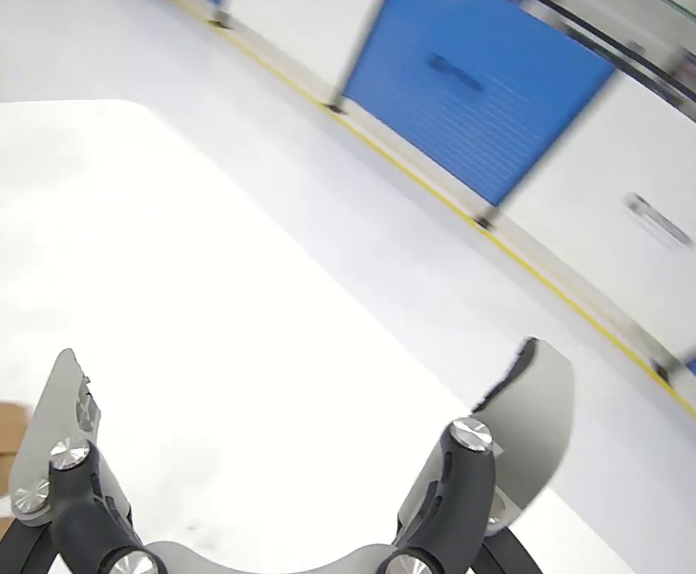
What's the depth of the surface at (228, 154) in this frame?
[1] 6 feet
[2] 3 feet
1
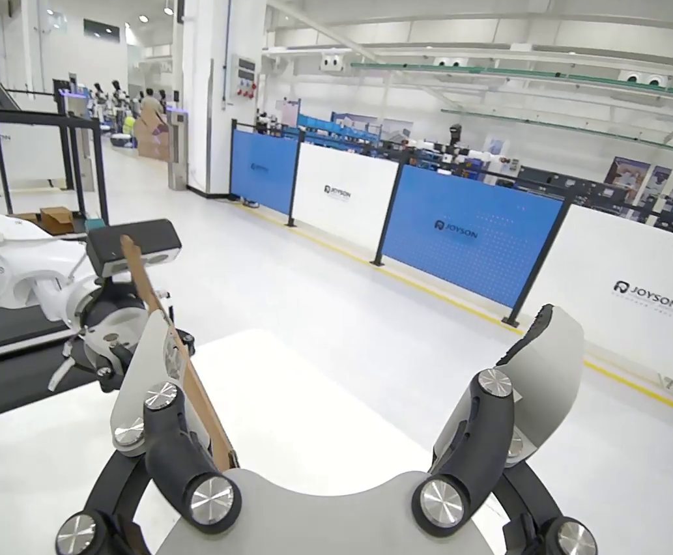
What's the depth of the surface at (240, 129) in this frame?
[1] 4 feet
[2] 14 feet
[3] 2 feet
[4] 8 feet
2
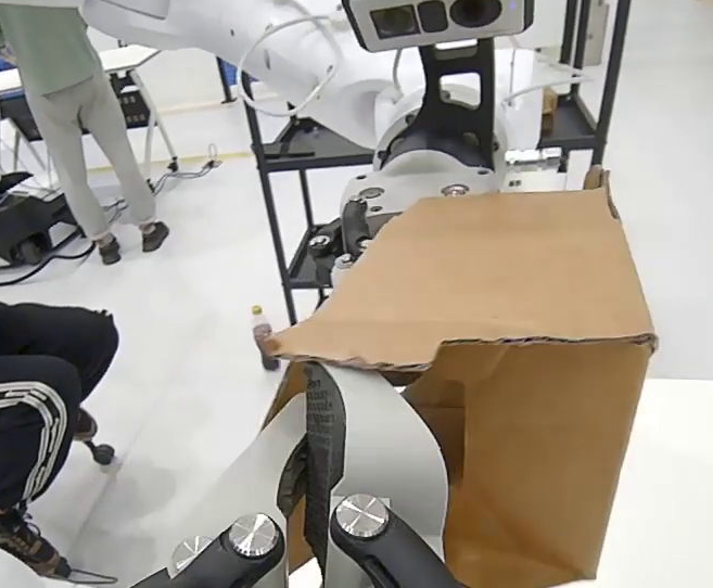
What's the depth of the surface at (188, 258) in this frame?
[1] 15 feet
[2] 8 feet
2
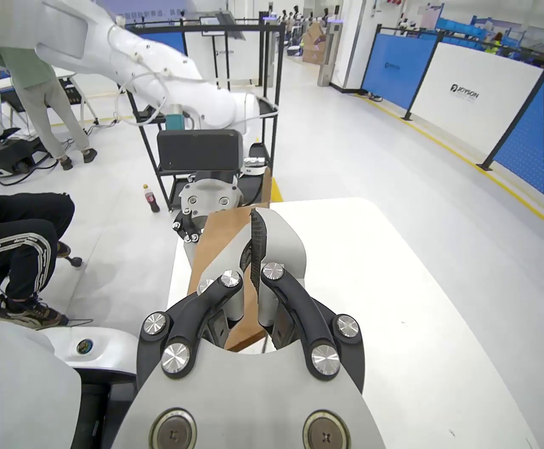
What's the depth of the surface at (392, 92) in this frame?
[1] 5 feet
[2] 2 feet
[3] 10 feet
3
